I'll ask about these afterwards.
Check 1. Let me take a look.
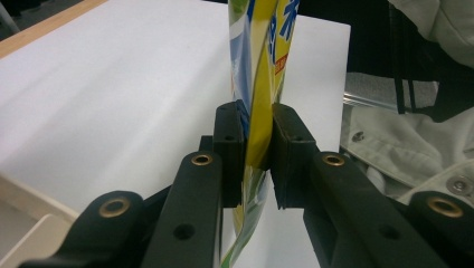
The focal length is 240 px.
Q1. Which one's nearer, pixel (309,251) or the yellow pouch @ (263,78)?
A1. The yellow pouch @ (263,78).

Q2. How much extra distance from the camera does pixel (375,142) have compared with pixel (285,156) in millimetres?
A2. 259 mm.

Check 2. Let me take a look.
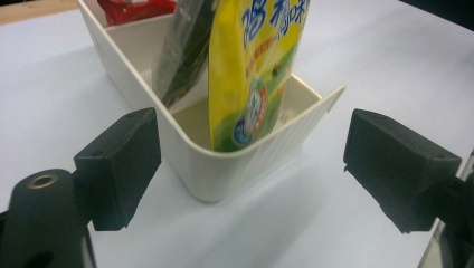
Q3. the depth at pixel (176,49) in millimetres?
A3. 152 mm.

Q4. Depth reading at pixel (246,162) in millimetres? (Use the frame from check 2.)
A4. 148 mm.

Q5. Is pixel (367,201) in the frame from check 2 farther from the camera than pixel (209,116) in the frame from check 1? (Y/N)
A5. N.

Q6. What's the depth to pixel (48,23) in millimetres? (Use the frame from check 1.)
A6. 488 mm.

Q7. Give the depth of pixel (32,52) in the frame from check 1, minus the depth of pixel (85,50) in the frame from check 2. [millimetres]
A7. 85 mm.

